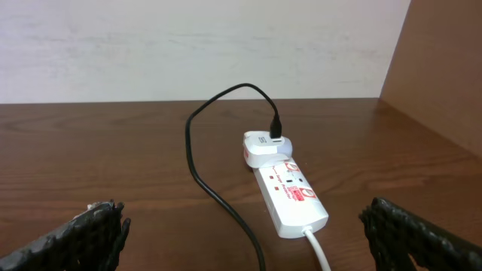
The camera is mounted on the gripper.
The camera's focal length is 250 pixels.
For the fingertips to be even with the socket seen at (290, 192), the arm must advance 185 millimetres.
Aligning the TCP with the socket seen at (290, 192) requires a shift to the right.
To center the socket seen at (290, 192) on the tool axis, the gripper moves 65 millimetres to the right and 128 millimetres down.
